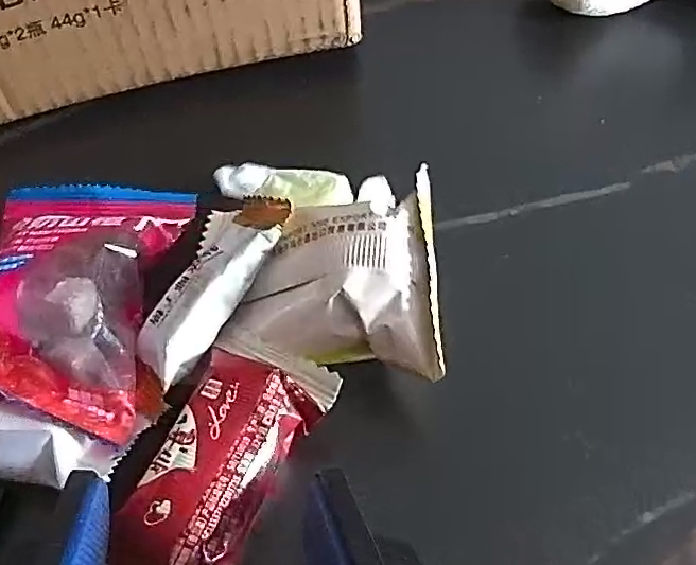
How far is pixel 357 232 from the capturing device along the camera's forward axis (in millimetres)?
139

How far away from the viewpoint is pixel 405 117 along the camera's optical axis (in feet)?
0.670

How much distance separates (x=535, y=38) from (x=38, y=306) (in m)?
0.199

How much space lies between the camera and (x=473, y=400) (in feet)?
0.473

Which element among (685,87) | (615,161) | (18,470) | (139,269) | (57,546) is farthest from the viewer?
(685,87)

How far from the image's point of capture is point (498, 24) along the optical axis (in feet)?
0.780

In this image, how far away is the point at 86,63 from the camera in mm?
199

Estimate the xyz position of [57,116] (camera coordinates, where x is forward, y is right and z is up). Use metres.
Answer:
(0.216, -0.103, 0.062)

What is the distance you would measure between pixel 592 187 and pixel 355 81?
8.7 cm

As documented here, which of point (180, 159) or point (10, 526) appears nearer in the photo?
point (10, 526)

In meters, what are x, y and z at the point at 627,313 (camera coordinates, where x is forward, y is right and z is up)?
(0.157, 0.072, -0.007)

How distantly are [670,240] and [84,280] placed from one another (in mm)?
155

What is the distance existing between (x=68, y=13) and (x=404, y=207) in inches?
5.05

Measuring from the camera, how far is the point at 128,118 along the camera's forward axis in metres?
0.211

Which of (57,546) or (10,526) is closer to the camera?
(57,546)

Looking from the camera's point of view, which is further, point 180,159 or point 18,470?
point 180,159

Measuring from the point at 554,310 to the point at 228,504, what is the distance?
0.092 meters

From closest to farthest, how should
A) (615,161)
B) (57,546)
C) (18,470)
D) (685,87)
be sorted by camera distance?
(57,546), (18,470), (615,161), (685,87)

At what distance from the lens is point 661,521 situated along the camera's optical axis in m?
0.125

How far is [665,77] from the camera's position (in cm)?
21.7

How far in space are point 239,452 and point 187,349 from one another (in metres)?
0.027

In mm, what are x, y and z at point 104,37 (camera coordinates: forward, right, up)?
(194, -77, 82)

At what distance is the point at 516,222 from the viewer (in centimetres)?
17.6
